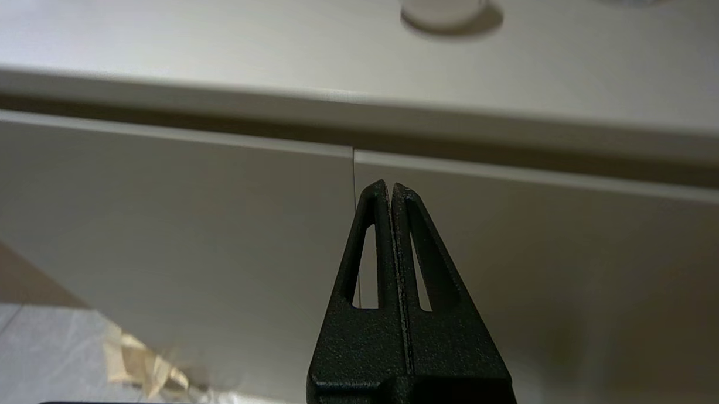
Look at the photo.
What's the depth to the pale cabinet doors @ [217, 236]? Answer: Around 0.376 meters.
I'd like the distance from the camera to the surface at [31, 191]. Answer: Around 0.371 meters.
how about the surface at [6, 201], is it farther than 0.2 meters from the camera Answer: Yes.
What depth does the camera see the surface at [10, 72] at? Answer: Around 0.264 meters.
